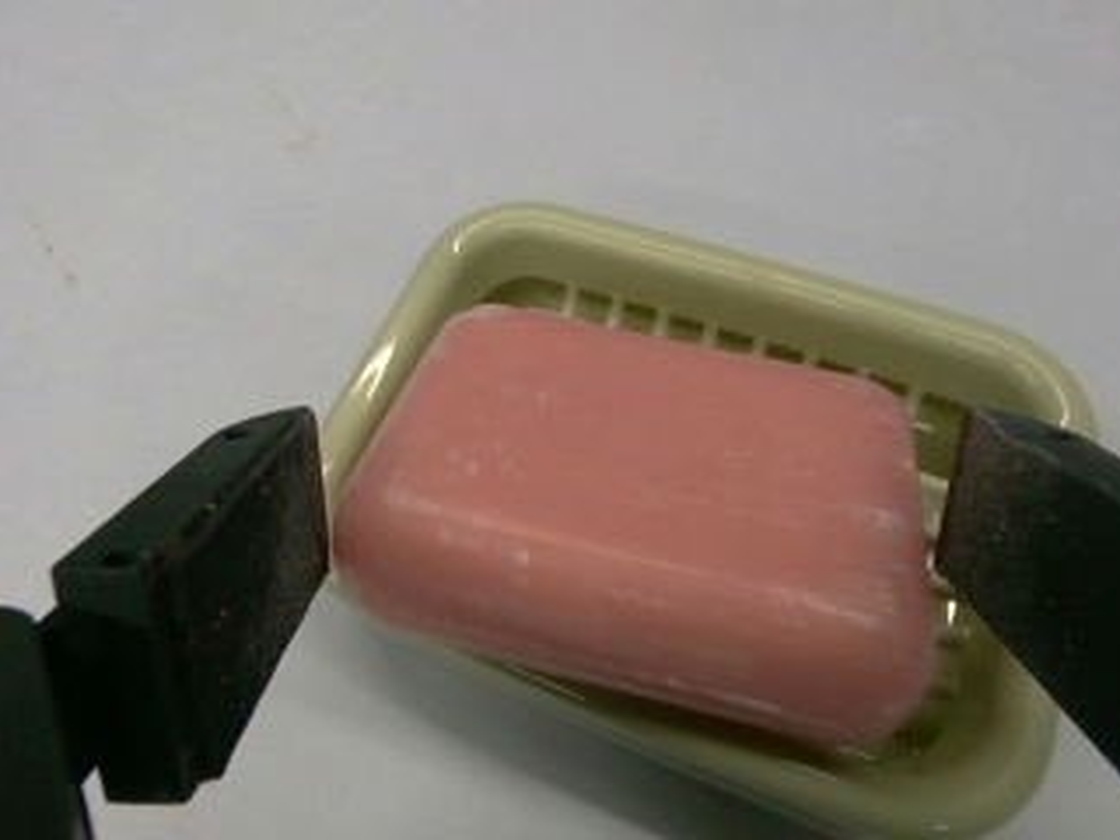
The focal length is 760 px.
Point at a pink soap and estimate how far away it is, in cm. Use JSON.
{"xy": [628, 516], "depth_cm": 10.3}
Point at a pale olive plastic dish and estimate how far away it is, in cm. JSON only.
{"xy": [939, 782], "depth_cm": 10.2}
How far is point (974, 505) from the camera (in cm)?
9.1
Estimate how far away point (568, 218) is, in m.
0.149
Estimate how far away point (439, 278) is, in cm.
14.8
